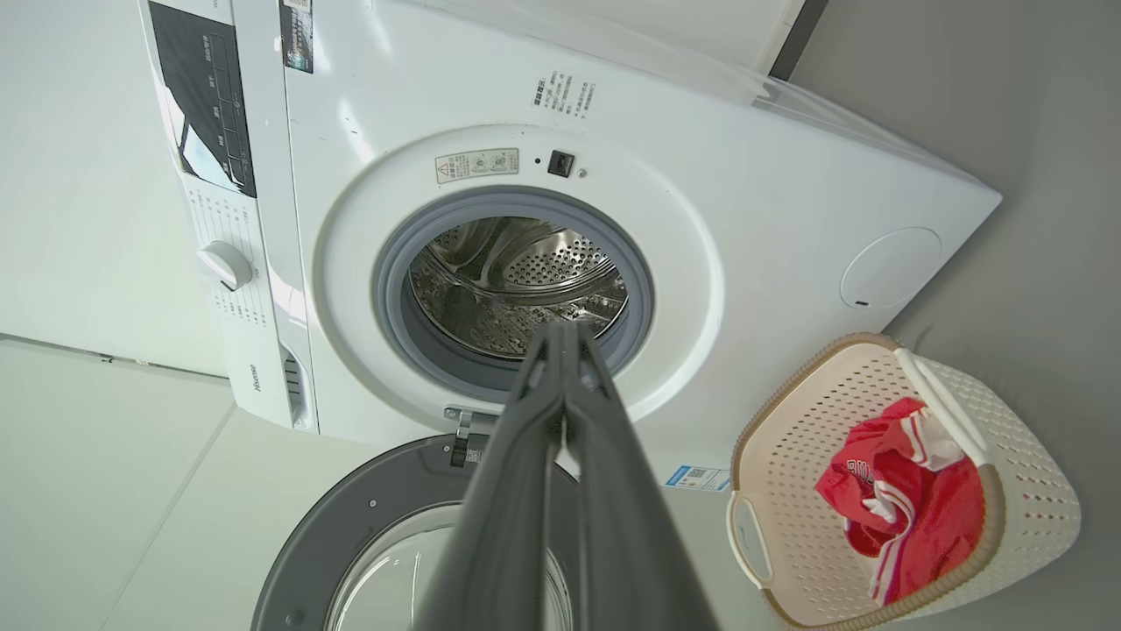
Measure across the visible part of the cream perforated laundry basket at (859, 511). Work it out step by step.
Actual size ~ 31.5 cm
Endpoints: (757, 586), (1006, 405)
Apparent size = sqrt((1006 - 757)**2 + (586 - 405)**2) = 308 px
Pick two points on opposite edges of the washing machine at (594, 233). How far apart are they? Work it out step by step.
Actual size ~ 82.4 cm
Endpoints: (214, 313), (944, 161)
Apparent size = sqrt((944 - 214)**2 + (313 - 161)**2) = 746 px
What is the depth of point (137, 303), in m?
1.17
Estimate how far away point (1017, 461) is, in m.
0.33
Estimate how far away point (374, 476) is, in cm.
57.3
